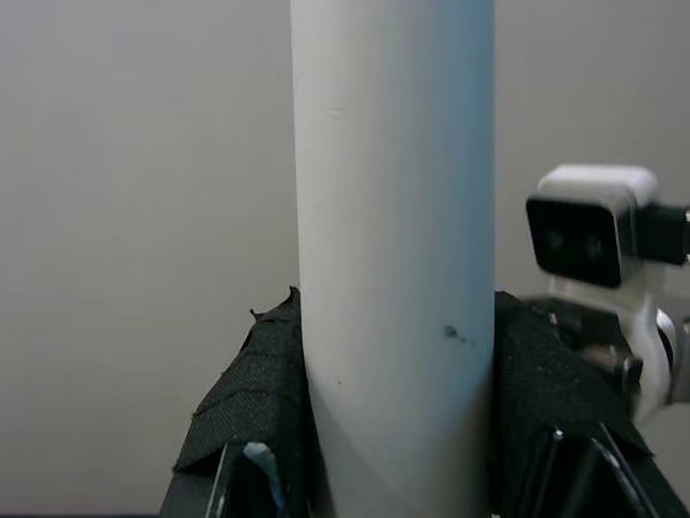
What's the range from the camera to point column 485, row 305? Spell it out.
seven centimetres
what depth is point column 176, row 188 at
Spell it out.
thirty-nine centimetres
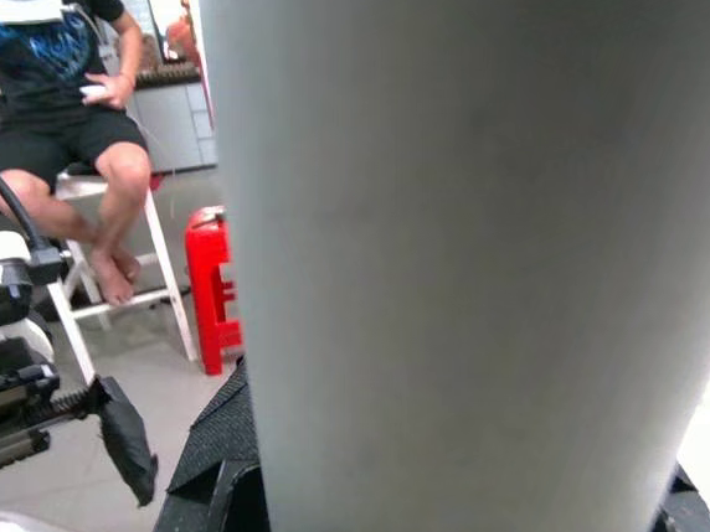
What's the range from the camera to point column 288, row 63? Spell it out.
four centimetres
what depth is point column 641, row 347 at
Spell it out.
five centimetres
